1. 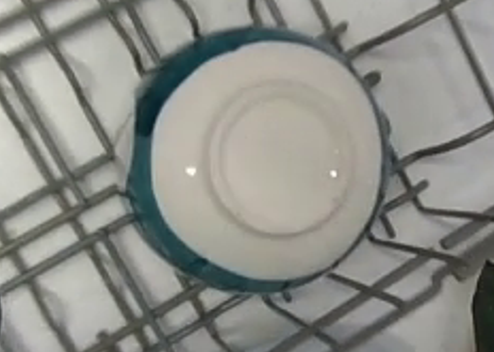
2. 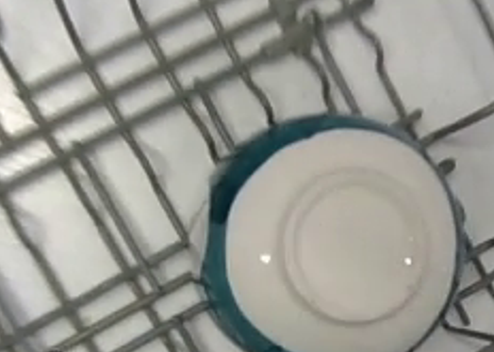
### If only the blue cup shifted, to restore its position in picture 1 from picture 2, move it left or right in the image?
Left.

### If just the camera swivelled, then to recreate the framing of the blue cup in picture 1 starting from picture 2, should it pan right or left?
Right.

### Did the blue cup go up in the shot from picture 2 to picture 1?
Yes.

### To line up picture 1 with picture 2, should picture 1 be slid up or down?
Down.

